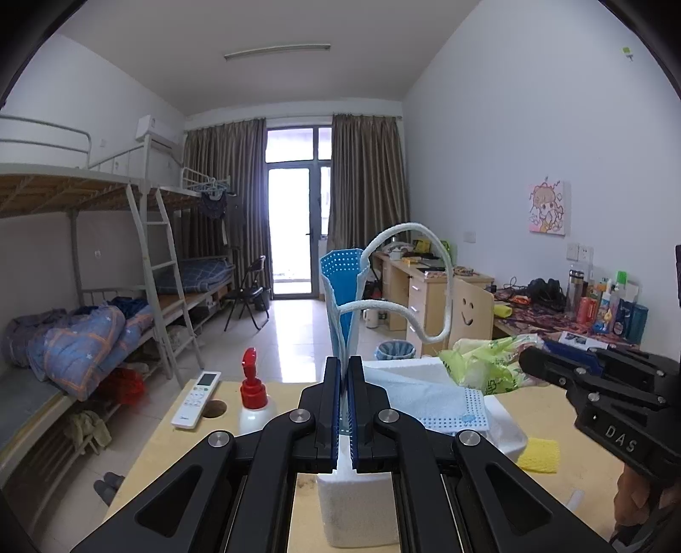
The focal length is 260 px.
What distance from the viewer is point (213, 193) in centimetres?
247.0

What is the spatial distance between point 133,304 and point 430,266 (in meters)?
2.331

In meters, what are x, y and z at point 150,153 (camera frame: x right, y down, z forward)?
(-2.477, -1.833, 2.314)

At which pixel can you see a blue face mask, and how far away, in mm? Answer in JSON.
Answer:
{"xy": [341, 294], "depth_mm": 118}

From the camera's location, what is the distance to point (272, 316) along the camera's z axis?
316.0cm

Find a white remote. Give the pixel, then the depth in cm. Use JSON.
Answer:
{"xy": [197, 399], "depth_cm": 42.6}

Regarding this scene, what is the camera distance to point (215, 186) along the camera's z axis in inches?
100.77

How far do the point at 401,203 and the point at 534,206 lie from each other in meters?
2.444

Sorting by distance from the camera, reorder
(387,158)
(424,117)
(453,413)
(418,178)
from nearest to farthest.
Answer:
(453,413) → (424,117) → (418,178) → (387,158)

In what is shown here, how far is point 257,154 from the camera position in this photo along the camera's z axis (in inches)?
126.70

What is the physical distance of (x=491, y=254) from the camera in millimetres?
1726

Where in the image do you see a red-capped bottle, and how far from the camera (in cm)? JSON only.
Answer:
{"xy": [254, 396], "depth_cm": 24.1}

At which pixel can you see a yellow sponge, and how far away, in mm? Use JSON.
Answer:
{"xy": [539, 455], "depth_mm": 257}

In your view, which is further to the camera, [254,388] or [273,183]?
[273,183]

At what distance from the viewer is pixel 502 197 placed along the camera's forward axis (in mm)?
1499

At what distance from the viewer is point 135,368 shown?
1.479 meters

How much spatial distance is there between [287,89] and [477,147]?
2.776m

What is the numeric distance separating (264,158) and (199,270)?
1812 mm

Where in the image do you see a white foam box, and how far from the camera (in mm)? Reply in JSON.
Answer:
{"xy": [353, 515], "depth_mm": 162}

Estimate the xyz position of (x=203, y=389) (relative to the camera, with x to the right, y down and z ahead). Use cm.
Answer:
(-28.3, 19.1, 45.7)

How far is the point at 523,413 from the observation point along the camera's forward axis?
1.259ft

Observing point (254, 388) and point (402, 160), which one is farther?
point (402, 160)
